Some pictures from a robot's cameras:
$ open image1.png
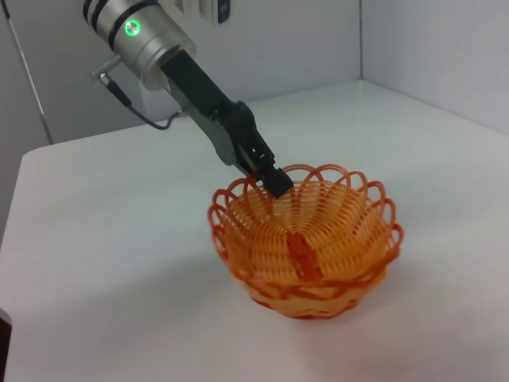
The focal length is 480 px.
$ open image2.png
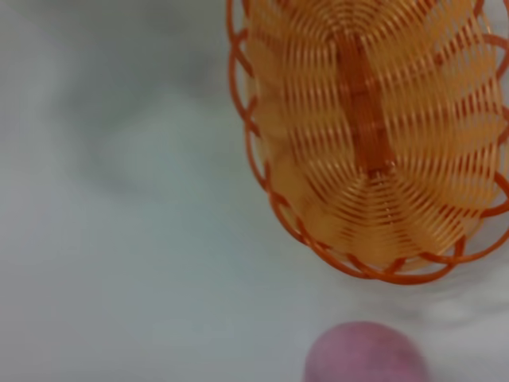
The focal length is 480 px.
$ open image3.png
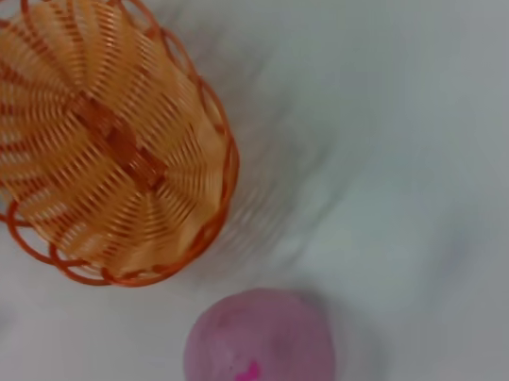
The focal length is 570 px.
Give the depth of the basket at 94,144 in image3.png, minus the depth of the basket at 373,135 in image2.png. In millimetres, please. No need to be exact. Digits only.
73
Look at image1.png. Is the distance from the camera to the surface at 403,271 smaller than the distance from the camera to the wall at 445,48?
Yes.
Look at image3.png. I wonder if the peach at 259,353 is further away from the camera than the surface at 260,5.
No.
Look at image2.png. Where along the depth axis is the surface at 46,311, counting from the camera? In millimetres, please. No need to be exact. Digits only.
233
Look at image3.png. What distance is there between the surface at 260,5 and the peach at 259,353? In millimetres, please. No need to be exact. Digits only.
177
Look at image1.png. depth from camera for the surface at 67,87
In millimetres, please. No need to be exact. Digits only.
1017
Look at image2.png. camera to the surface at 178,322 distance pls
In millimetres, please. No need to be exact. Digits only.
228
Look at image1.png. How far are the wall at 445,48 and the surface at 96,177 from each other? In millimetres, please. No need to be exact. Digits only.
483
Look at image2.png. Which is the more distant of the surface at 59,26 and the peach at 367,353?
surface at 59,26
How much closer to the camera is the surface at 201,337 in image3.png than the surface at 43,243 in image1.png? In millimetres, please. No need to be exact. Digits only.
226
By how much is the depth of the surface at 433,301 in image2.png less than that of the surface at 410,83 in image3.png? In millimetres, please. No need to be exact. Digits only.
47
